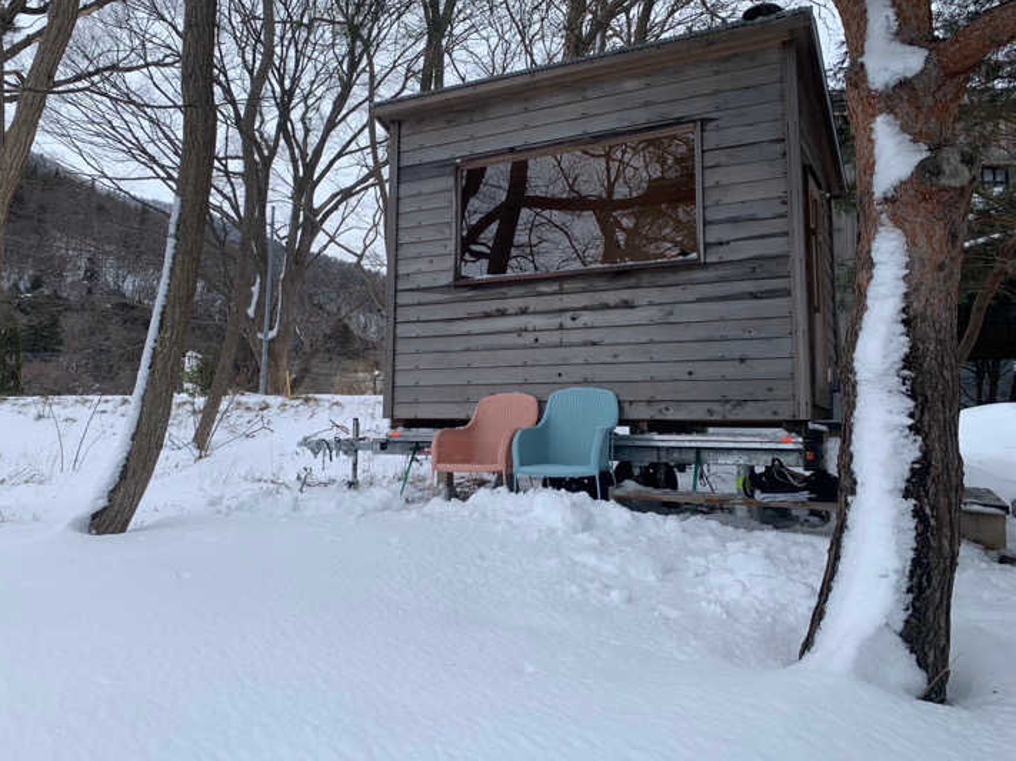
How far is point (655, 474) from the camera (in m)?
5.855
